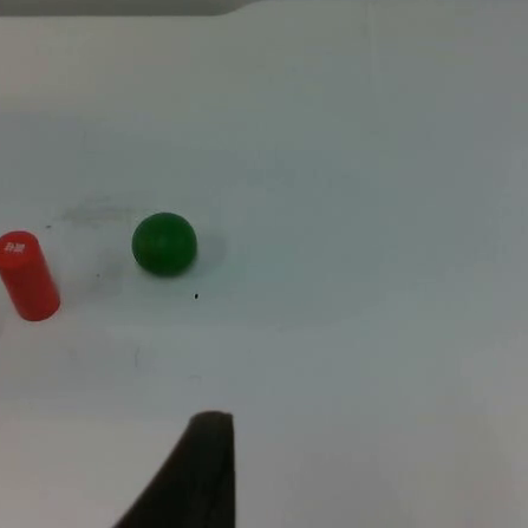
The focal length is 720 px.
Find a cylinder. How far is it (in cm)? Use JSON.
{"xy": [25, 275], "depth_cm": 43.8}
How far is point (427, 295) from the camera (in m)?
0.484
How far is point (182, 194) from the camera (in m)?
0.550
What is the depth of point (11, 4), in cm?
73.7
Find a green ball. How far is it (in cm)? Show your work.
Location: (165, 243)
Edge pixels: (131, 244), (197, 244)
Size in the image = 197 - 131 = 66 px
Actual size ~ 4.4 cm
Depth = focal length * actual size / size in the image = 720 * 4.4 / 66 = 48.0 cm
